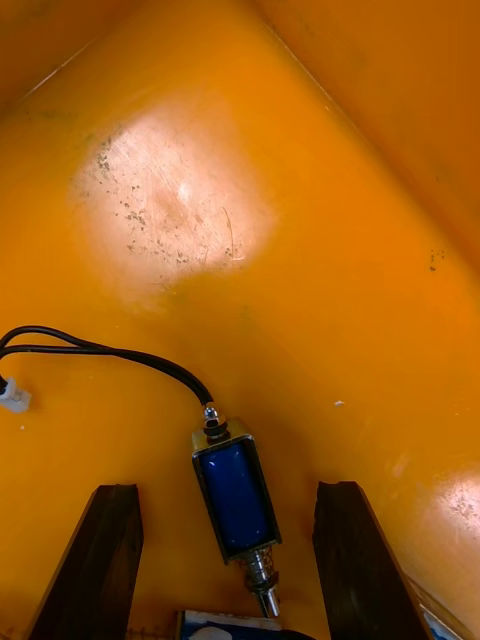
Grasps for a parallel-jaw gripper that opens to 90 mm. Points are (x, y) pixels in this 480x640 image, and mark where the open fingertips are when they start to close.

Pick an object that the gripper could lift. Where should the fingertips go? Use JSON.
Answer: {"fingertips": [[170, 527], [309, 482]]}

